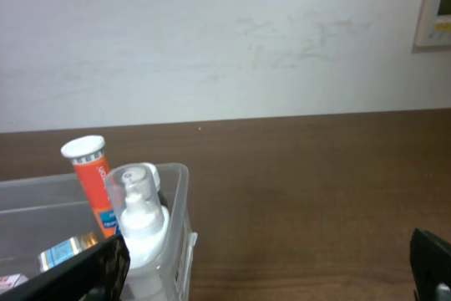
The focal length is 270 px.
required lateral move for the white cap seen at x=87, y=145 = Left
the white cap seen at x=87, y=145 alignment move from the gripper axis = Left: 15.3 cm, down: 2.5 cm
